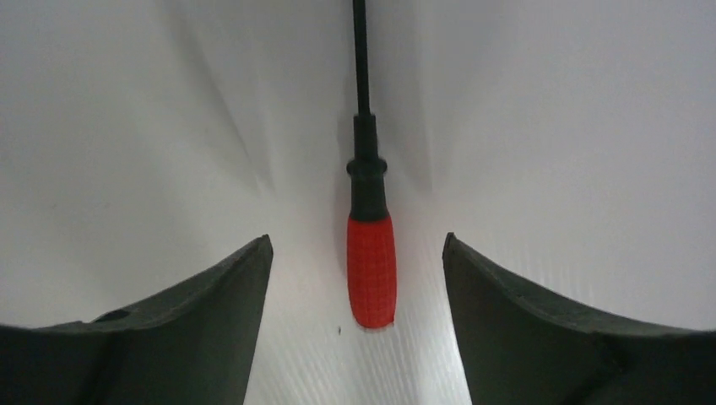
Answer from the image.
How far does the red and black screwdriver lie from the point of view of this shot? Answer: It's roughly 160 mm from the lens.
